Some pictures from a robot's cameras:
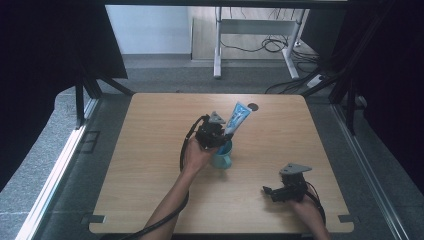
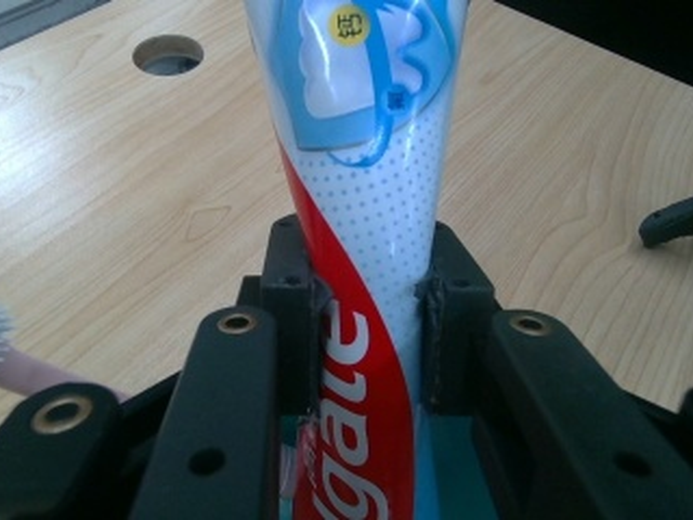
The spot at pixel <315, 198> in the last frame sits 3 in from the camera.
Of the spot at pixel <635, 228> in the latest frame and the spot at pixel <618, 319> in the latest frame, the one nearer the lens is the spot at pixel <618, 319> in the latest frame.
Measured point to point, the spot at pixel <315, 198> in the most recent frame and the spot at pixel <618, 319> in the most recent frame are 9 in apart.
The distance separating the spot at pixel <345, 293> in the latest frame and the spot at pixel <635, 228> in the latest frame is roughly 10 in.
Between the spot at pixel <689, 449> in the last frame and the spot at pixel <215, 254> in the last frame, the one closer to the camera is the spot at pixel <689, 449> in the last frame.
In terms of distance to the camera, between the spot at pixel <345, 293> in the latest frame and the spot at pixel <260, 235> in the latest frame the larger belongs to the spot at pixel <260, 235> in the latest frame.
